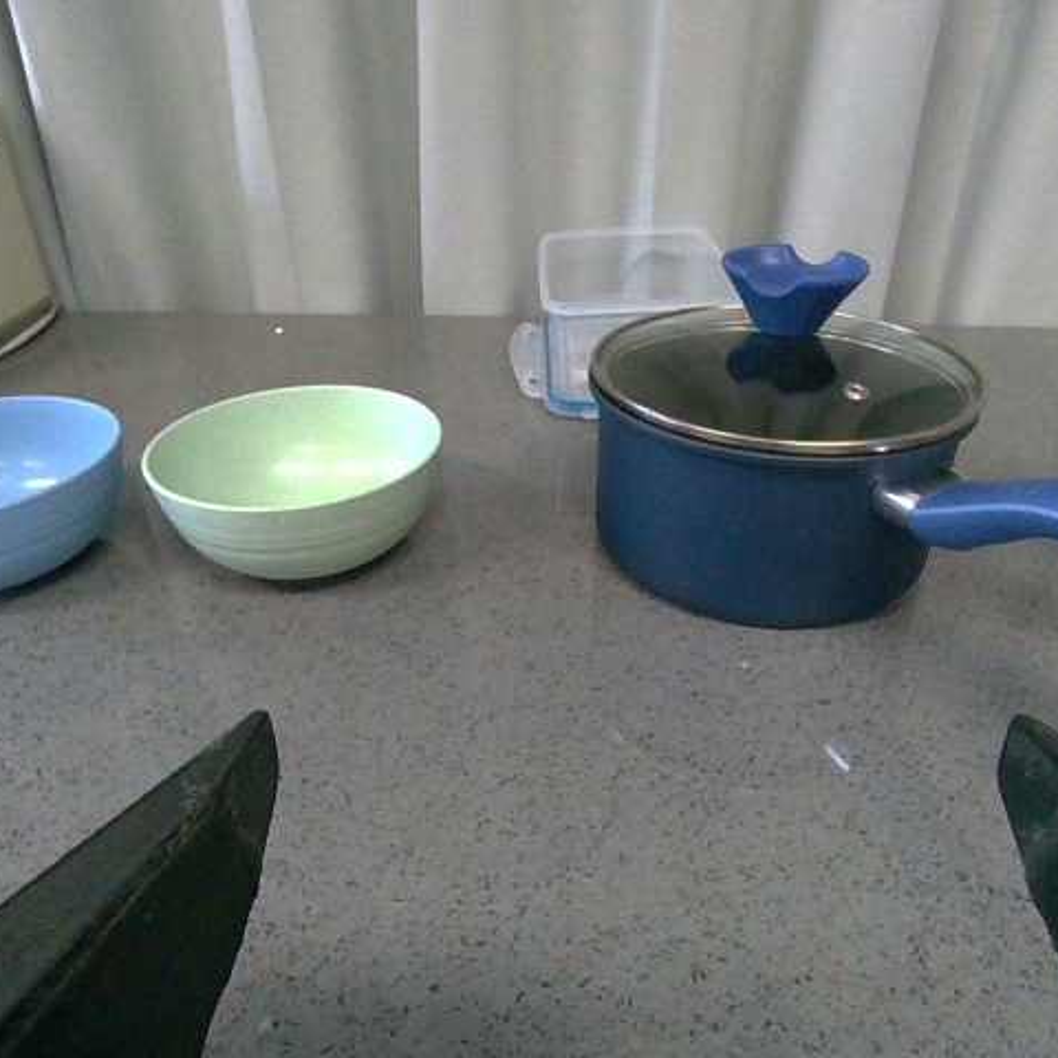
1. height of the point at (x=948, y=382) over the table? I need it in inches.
4
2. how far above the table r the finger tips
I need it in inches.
6
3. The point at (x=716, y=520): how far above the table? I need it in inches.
2
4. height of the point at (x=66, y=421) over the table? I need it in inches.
2
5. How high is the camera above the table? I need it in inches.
9
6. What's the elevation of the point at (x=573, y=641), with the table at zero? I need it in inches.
0
